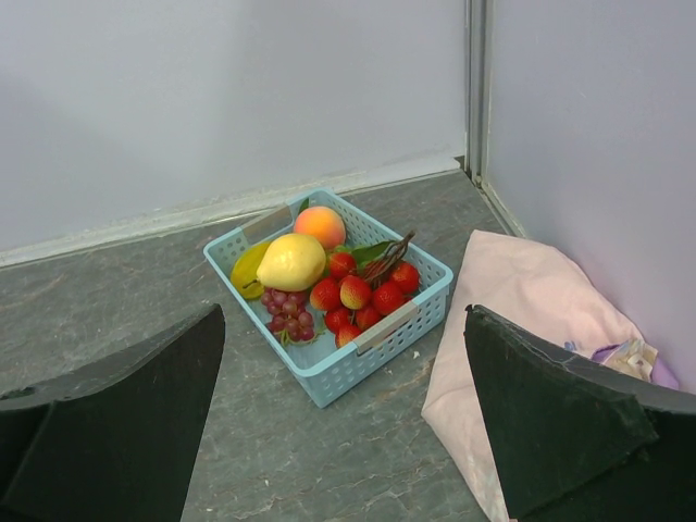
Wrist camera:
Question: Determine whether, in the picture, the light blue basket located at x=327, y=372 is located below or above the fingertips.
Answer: below

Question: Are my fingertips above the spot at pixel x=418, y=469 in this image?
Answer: yes

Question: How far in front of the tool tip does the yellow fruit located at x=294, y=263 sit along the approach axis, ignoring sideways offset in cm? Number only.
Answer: 25.0

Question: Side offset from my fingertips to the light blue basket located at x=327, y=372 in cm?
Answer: 1.8 to the left

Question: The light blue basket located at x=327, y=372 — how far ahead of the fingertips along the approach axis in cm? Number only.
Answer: 10.3

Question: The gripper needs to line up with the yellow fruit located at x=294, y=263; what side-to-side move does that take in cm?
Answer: 6.4 to the left

